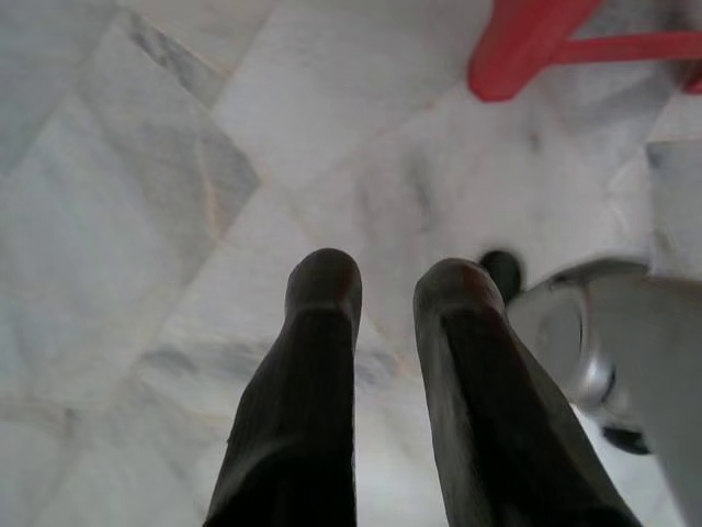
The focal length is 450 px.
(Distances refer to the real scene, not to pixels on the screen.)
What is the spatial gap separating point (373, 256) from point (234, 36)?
37.7 centimetres

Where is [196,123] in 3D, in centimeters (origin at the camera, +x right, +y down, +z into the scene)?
(-23.3, -20.6, 65.5)

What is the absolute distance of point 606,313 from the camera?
0.247 m

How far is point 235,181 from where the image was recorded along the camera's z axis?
655 millimetres

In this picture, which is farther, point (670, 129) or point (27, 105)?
point (27, 105)

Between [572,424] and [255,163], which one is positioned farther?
[255,163]

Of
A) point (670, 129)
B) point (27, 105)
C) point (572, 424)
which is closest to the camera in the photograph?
point (572, 424)

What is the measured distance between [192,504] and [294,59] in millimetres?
698

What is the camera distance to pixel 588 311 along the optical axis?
261mm

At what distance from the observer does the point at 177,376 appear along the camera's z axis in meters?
0.685

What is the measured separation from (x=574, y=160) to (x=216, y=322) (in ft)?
1.856

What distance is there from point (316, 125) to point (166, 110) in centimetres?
22.7

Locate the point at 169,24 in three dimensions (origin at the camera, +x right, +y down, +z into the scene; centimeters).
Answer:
(-27.3, -35.1, 65.1)

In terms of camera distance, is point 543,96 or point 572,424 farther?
point 543,96

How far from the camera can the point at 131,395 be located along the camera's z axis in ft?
2.283

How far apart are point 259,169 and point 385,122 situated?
0.194 m

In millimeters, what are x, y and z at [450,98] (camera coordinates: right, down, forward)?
(133, -232, 624)

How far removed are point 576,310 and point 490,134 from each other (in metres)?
0.412

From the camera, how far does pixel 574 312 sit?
275 mm

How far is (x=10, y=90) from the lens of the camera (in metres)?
0.697

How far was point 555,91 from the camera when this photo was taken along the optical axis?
613 millimetres

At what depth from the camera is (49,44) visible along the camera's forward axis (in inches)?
26.88

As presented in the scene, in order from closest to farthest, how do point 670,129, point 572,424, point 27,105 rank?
point 572,424, point 670,129, point 27,105
